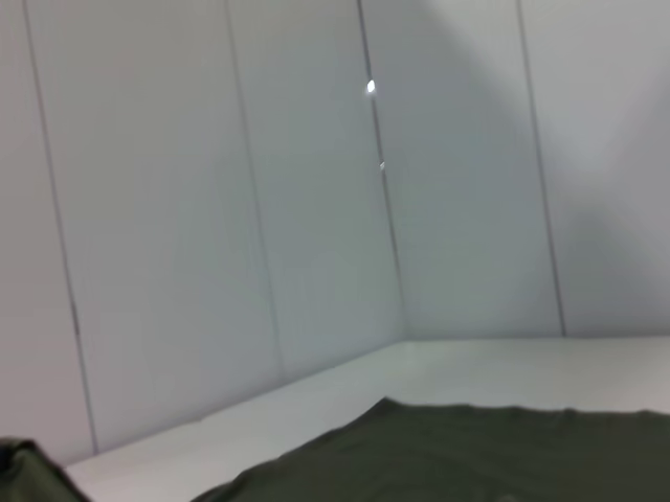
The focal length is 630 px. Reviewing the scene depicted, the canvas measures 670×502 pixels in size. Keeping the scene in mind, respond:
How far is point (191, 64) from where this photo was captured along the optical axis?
43.51 inches

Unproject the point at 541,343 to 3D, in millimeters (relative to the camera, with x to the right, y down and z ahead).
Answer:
(380, 172, 1208)

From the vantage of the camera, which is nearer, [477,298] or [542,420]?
[542,420]

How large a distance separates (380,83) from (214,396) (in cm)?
77.1

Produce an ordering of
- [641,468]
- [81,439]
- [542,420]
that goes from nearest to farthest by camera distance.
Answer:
[641,468] → [542,420] → [81,439]

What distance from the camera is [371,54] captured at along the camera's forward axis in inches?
56.18

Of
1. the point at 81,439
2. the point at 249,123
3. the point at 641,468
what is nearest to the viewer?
the point at 641,468

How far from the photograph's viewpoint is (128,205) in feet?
3.313

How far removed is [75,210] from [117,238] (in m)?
0.076

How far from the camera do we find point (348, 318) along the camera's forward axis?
1.335 metres

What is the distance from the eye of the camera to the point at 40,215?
916mm

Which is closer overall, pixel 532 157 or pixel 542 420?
pixel 542 420

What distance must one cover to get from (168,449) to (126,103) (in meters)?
0.539

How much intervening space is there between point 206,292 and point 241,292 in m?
0.072

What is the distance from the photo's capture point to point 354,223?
4.464 feet

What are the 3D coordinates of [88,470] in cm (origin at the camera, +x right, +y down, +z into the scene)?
(-34.5, 29.7, 87.5)

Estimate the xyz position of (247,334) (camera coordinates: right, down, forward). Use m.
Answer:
(-0.171, 0.148, 1.157)

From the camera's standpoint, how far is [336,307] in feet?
4.313

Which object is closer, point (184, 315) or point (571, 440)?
point (571, 440)

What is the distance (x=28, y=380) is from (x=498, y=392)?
665 millimetres

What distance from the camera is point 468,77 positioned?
1282 mm

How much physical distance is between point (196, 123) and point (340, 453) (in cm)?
63.1

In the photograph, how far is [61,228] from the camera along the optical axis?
93.7cm
